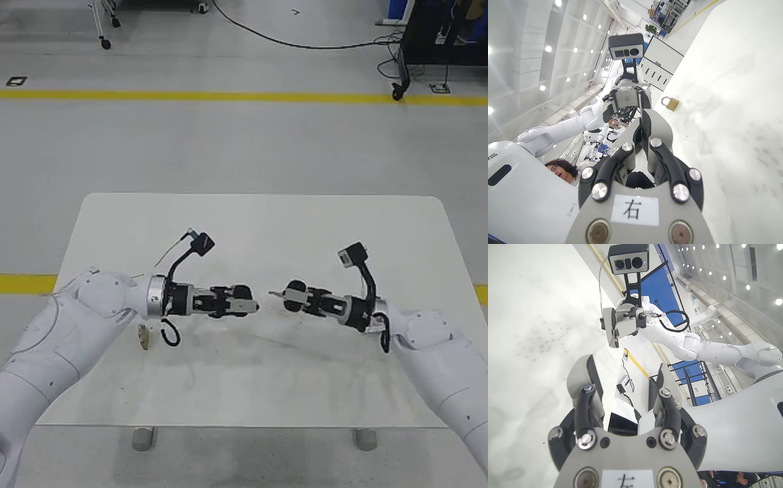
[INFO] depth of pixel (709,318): 519 centimeters
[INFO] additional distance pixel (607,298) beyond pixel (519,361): 35 centimeters
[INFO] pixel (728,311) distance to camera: 481 centimeters
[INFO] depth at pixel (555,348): 23 centimeters
